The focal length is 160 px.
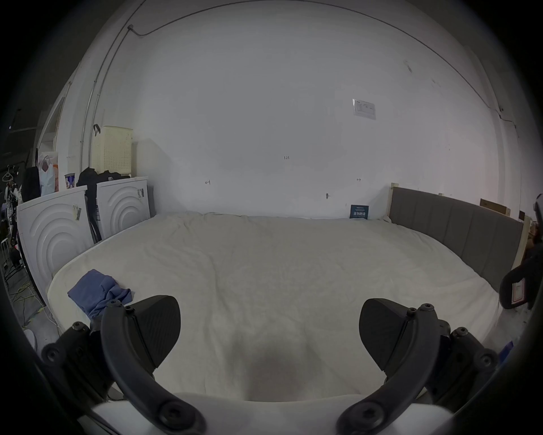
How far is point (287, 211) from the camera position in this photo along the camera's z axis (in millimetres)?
1292

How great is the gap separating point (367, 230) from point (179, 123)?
1.734 metres

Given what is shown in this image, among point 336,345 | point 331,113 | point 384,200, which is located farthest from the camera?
point 384,200

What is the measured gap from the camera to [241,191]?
1.269 metres

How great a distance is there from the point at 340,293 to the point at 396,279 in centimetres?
24.3

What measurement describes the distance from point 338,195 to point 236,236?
89.2cm

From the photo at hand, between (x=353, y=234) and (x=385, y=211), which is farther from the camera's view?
(x=385, y=211)

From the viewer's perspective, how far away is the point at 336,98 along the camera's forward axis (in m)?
1.028

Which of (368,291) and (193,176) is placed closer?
(368,291)

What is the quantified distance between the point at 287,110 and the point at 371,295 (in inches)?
51.28

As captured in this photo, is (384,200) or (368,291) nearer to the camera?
(368,291)

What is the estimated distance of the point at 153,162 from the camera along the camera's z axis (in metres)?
1.235

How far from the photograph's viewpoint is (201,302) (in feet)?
1.168

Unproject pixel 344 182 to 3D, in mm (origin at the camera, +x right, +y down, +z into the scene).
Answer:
(597, -292, 1212)

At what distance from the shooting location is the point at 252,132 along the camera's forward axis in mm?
1147

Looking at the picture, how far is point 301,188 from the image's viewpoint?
48.89 inches

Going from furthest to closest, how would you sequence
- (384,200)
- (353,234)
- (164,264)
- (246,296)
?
(384,200) > (353,234) > (164,264) > (246,296)

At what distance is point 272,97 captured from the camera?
1.058 metres

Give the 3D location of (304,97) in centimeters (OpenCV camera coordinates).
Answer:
(26.5, -97.2, 104.7)

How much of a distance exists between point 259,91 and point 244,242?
118.8cm

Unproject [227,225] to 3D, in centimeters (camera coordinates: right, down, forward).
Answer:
(-27.0, 4.5, 96.2)

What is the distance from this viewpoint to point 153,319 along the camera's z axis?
0.053 m

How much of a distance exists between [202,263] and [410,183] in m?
1.783
